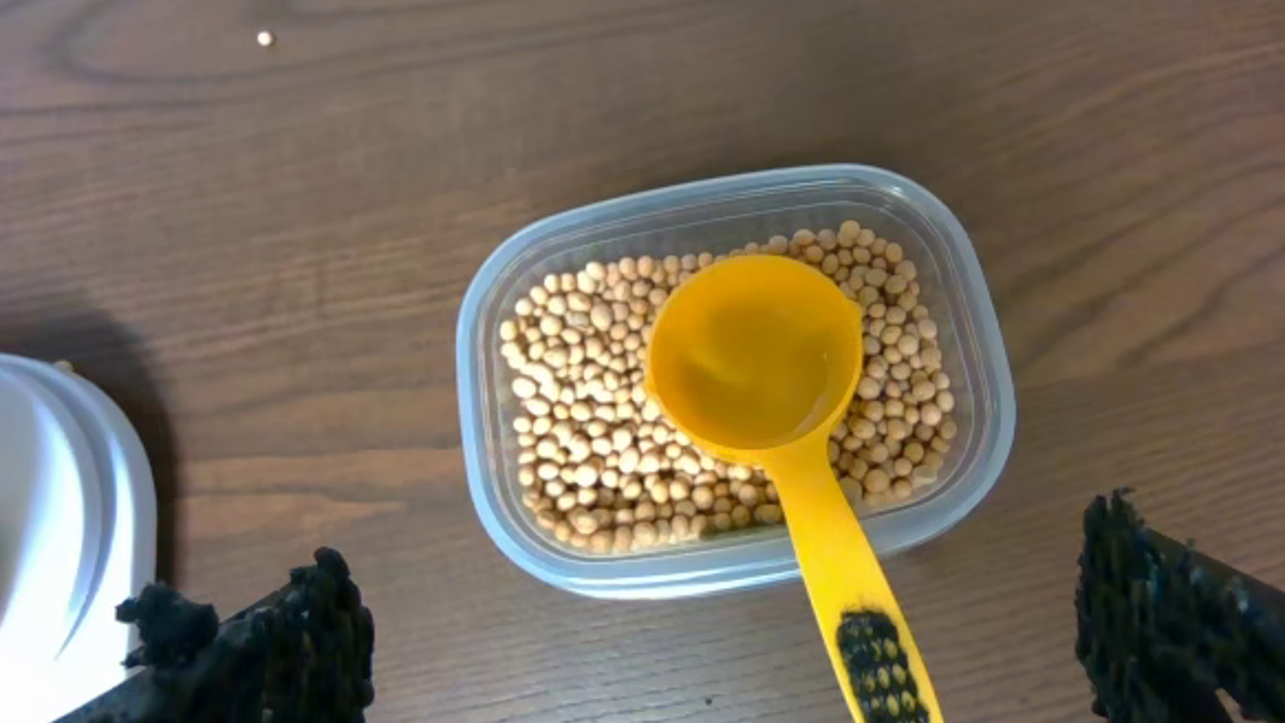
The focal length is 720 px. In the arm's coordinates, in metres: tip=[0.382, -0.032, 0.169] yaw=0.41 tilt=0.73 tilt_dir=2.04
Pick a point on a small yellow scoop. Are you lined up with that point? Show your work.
Small yellow scoop: pixel (754, 344)
Where the gripper would land if it went straight down: (716, 588)
Error right in the image ≈ 0.012 m
Error up in the image ≈ 0.075 m
Image right, in the arm's axes = (cos(yaw), sin(yaw)) = (cos(0.41), sin(0.41)) = (0.917, 0.399)
Image up, in the arm's axes = (-sin(yaw), cos(yaw)) = (-0.399, 0.917)
Move = error right × image right + error up × image up = 0.012 × (0.917, 0.399) + 0.075 × (-0.399, 0.917) = (-0.019, 0.074) m
Goal = tip + move = (0.382, -0.032) + (-0.019, 0.074) = (0.363, 0.042) m
Distance to move = √((-0.019)² + 0.074²) = 0.076 m
Lined up (within 0.02 m)? 0.076 ≥ 0.02, so no
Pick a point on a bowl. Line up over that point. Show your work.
Bowl: pixel (715, 217)
Where the gripper would land if it went straight down: (716, 588)
Error right in the image ≈ 0.000 m
Error up in the image ≈ 0.112 m
Image right, in the arm's axes = (cos(yaw), sin(yaw)) = (cos(0.41), sin(0.41)) = (0.917, 0.399)
Image up, in the arm's axes = (-sin(yaw), cos(yaw)) = (-0.399, 0.917)
Move = error right × image right + error up × image up = 0.000 × (0.917, 0.399) + 0.112 × (-0.399, 0.917) = (-0.045, 0.103) m
Goal = tip + move = (0.382, -0.032) + (-0.045, 0.103) = (0.337, 0.071) m
Distance to move = √((-0.045)² + 0.103²) = 0.112 m
Already lined up (within 0.02 m)? 0.112 ≥ 0.02, so no
